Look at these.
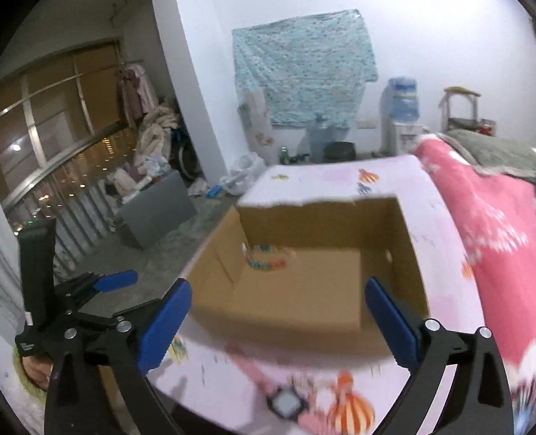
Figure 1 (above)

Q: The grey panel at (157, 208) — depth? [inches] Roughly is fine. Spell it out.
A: Forty-eight inches
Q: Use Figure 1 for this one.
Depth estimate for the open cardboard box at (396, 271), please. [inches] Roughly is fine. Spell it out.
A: Ten inches
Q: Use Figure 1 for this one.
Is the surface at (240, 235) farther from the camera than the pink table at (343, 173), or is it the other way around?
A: The pink table at (343, 173)
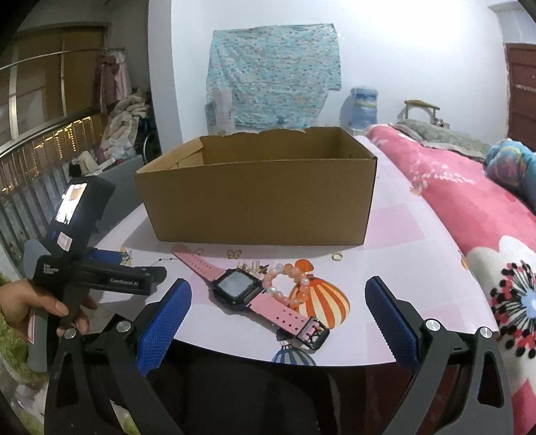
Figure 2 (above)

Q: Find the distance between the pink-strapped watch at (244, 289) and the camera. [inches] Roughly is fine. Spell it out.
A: Eight inches
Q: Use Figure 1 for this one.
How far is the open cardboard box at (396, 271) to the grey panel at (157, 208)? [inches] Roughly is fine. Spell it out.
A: Fifty-one inches
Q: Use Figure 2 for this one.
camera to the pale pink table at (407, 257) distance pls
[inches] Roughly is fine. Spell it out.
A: Eight inches
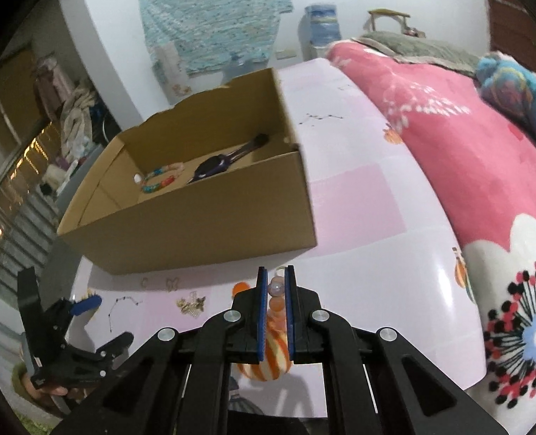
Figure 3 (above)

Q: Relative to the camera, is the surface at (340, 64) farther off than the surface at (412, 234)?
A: Yes
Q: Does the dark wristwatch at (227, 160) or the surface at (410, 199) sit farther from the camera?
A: The dark wristwatch at (227, 160)
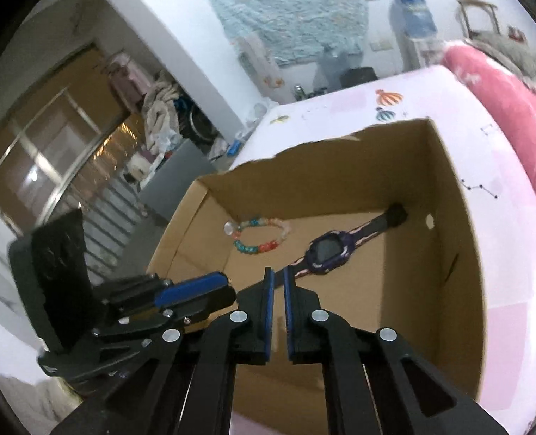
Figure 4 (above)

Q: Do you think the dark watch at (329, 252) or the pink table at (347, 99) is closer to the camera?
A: The dark watch
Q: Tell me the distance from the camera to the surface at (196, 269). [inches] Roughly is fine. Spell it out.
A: Nine inches
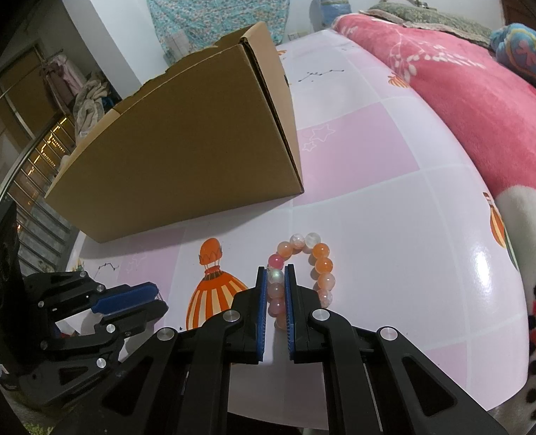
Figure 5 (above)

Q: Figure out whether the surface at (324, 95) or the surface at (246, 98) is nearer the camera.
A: The surface at (246, 98)
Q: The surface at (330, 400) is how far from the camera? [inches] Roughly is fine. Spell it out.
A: Two inches
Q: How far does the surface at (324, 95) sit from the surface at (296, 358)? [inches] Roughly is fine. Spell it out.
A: Eight inches
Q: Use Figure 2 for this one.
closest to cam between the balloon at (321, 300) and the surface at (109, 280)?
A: The surface at (109, 280)
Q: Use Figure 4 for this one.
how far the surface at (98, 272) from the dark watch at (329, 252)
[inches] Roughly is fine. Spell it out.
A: Eighty-five inches
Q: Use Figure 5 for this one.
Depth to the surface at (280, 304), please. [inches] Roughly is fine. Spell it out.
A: Four inches
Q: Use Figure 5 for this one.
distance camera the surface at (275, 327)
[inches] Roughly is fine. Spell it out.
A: Four inches
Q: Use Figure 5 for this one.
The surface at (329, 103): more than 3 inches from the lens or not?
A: Yes
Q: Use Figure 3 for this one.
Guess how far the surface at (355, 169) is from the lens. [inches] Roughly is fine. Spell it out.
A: Eight inches
